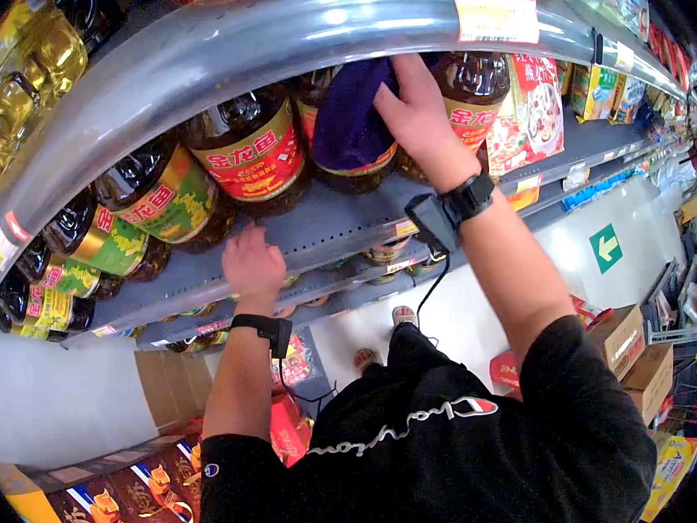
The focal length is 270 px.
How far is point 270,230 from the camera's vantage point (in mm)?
466

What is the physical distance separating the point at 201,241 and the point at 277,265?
6.72 inches

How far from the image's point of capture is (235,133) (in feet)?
0.875

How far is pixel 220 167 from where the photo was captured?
0.295 meters

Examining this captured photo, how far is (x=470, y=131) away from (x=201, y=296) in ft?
1.788

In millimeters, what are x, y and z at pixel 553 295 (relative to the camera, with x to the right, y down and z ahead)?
(221, 38, 228)

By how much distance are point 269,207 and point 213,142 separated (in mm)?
202

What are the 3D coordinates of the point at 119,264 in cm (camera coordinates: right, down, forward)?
(-38.5, 1.0, 33.4)

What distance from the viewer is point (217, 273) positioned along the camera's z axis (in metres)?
0.462

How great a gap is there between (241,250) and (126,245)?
20.7cm

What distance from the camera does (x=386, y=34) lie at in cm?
10.4

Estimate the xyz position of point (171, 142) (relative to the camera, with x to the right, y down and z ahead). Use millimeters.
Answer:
(-219, -146, 257)

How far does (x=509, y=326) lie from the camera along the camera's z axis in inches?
10.53

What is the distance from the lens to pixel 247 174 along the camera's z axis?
1.061ft

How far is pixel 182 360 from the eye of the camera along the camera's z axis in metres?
1.149

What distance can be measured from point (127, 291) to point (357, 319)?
1.063m

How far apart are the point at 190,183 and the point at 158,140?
0.080 metres

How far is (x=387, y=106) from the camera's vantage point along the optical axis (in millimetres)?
216
